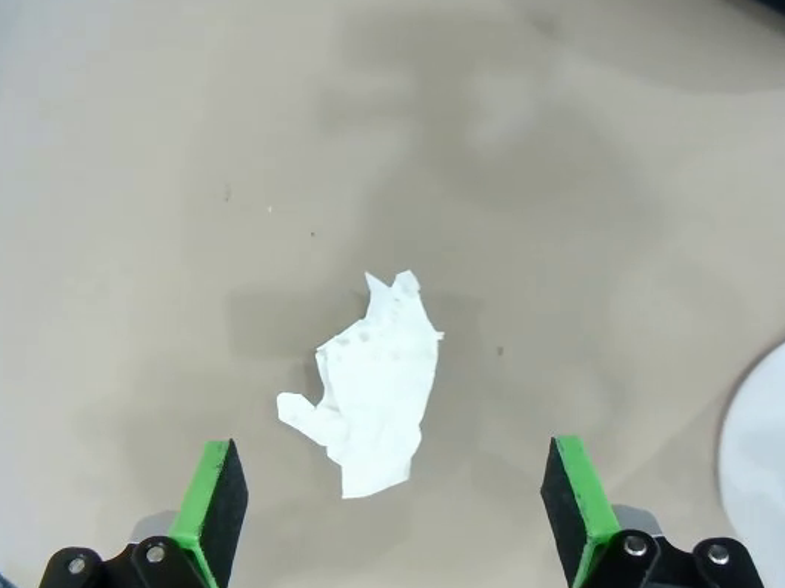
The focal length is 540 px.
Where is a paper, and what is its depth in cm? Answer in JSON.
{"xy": [376, 366], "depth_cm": 22.0}
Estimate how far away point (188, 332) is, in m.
0.215
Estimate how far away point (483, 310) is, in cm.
21.3
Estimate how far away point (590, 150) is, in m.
0.190
